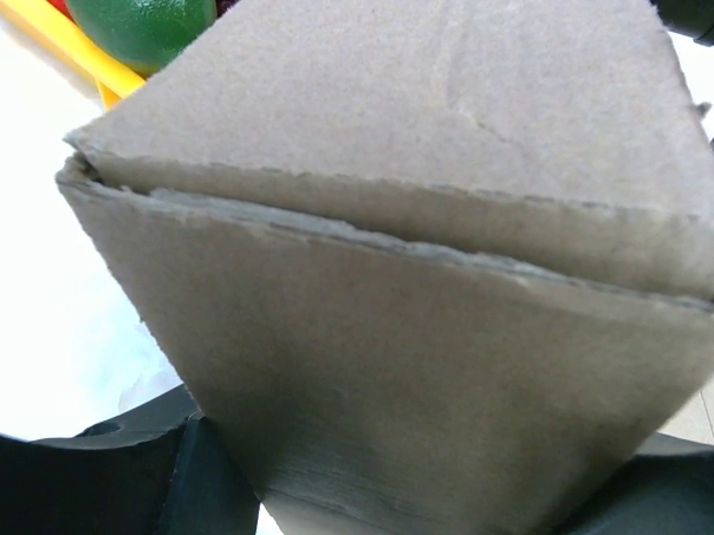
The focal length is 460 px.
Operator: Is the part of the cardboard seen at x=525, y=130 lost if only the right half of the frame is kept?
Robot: no
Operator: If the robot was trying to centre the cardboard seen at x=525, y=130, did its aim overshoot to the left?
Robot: yes
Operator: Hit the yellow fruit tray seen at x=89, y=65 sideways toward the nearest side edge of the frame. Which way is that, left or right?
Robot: left
